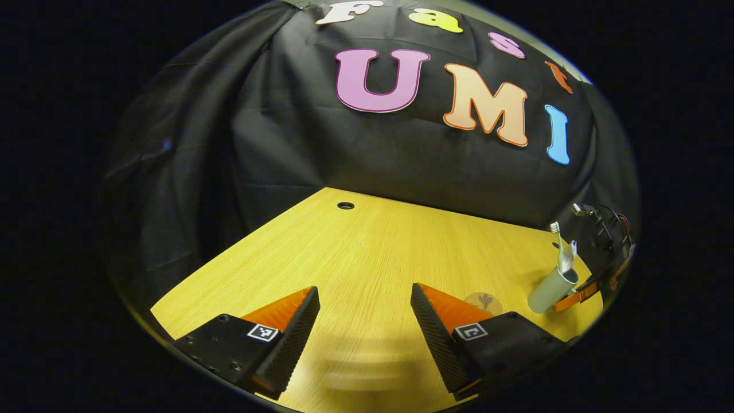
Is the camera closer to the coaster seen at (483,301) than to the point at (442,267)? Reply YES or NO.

YES

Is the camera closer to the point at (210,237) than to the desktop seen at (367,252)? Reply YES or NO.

NO

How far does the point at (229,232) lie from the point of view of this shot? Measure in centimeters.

Approximately 60.7 cm

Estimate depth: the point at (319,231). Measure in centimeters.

Approximately 40.1 cm

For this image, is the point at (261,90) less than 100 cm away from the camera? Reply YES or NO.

YES

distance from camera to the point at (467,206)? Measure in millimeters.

Approximately 604 mm

